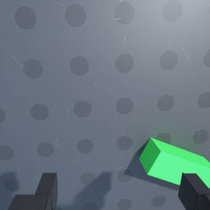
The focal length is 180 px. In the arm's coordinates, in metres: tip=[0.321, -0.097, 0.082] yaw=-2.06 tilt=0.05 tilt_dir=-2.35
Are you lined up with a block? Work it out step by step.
Block: pixel (175, 163)
Going straight down, the gripper lands at: (106, 138)
Offset right in the image ≈ 0.073 m
Offset up in the image ≈ -0.016 m
Image right, in the arm's axes = (cos(yaw), sin(yaw)) = (cos(-2.06), sin(-2.06)) = (-0.470, -0.883)
Image up, in the arm's axes = (-sin(yaw), cos(yaw)) = (0.883, -0.470)
Move = offset right × image right + offset up × image up = 0.073 × (-0.470, -0.883) + (-0.016) × (0.883, -0.470) = (-0.048, -0.057) m
New position = tip + move = (0.321, -0.097) + (-0.048, -0.057) = (0.273, -0.154) m
Length of the move = √((-0.048)² + (-0.057)²) = 0.075 m
Lined up (within 0.02 m)? 0.075 ≥ 0.02, so no
